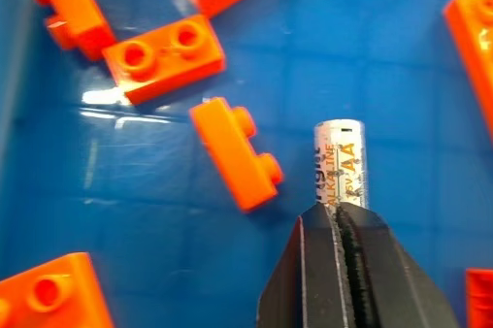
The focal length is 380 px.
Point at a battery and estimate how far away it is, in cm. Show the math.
Position in the image: (341, 167)
Endpoints: (316, 164), (364, 163)
Size in the image = sqrt((364 - 316)^2 + (164 - 163)^2) = 48 px
True size ≈ 1.3 cm
Distance from the camera = focal length * true size / size in the image = 380 * 1.3 / 48 = 10.3 cm
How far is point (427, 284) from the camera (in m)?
0.068
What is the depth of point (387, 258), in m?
0.071
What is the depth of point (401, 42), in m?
0.130
